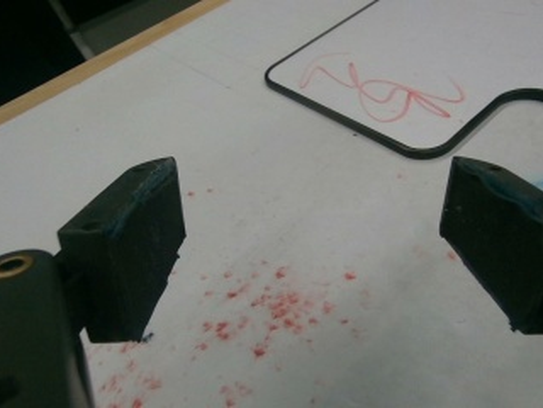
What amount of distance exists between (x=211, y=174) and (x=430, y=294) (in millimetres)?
143

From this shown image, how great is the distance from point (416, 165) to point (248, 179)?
0.312 feet

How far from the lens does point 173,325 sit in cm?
16.9

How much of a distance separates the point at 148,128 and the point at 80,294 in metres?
0.23

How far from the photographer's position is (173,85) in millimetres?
318

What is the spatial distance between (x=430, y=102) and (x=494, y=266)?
15.8 cm

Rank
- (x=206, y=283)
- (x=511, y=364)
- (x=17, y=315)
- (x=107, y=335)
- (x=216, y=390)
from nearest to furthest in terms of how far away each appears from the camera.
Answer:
1. (x=17, y=315)
2. (x=107, y=335)
3. (x=511, y=364)
4. (x=216, y=390)
5. (x=206, y=283)

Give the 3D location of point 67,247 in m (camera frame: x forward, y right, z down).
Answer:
(0.075, -0.040, 0.009)

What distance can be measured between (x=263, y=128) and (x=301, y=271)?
0.373ft

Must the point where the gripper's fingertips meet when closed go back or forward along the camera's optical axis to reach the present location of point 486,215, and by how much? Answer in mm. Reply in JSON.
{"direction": "back", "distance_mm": 19}

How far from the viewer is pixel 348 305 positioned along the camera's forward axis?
154 millimetres

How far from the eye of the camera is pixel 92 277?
0.249 feet

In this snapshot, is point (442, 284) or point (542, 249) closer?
point (542, 249)

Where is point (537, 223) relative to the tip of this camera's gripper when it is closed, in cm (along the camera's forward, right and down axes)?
(-3.4, 4.4, 0.9)

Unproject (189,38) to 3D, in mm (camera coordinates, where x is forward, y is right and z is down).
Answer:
(377, -83, -167)

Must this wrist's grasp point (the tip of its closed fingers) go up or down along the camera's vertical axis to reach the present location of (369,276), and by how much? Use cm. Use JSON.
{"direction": "down", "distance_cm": 3.6}

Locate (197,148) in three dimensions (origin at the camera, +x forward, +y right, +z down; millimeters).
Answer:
(251, -49, -37)

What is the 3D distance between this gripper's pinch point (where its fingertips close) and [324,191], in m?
0.09

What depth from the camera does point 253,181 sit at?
21.8 cm

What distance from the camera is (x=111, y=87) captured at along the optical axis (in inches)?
13.46

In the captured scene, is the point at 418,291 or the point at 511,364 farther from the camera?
the point at 418,291

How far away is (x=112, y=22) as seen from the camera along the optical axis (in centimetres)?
149.5

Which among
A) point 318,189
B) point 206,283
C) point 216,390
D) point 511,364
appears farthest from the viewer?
point 318,189

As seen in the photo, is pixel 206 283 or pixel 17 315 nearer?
pixel 17 315

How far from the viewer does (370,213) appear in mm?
182

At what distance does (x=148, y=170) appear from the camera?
100 mm
